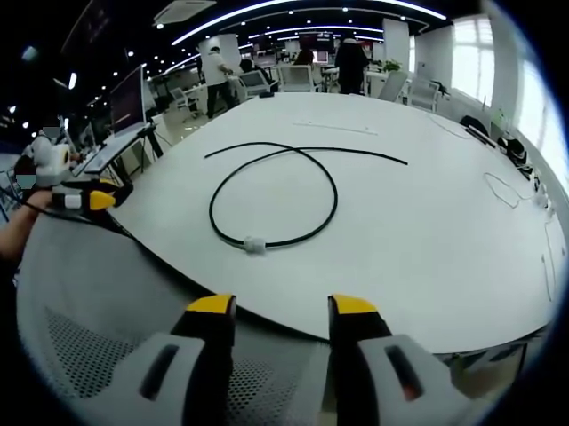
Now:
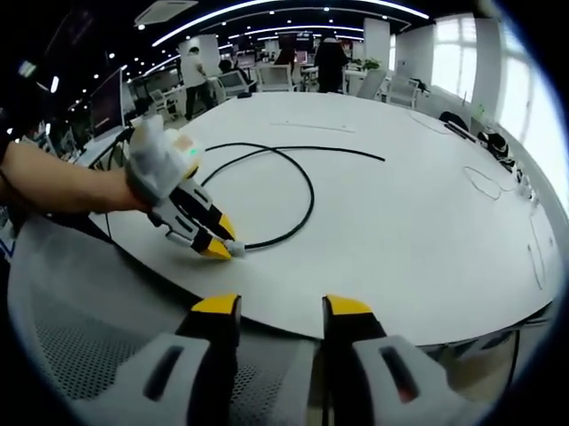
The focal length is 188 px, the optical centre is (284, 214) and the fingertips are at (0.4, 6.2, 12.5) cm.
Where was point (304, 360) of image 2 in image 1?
[319, 363]
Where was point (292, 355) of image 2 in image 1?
[307, 357]
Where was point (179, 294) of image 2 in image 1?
[196, 290]
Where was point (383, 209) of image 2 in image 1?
[404, 212]
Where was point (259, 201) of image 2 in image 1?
[281, 201]
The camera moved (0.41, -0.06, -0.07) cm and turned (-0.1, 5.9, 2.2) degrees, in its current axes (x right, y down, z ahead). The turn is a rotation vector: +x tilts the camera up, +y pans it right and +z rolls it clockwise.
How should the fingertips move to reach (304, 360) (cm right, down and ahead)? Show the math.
Same point in image 1: (319, 363)
Lens distortion: too large to triangulate
Estimated depth ≈ 15.2 cm
Right of the camera ≈ 2.1 cm
Down from the camera ≈ 15.3 cm
Offset = (right, down, depth) - fingertips = (2.1, 15.3, 15.2) - (0.4, 6.2, 12.5) = (1.7, 9.1, 2.7) cm
Between the fingers? no
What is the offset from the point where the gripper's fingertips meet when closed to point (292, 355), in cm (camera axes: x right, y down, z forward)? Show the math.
Same point in image 1: (307, 357)
Lens distortion: too large to triangulate
Estimated depth ≈ 15.8 cm
Right of the camera ≈ 0.9 cm
Down from the camera ≈ 15.0 cm
Offset = (right, down, depth) - fingertips = (0.9, 15.0, 15.8) - (0.4, 6.2, 12.5) = (0.5, 8.8, 3.3) cm
Between the fingers? no
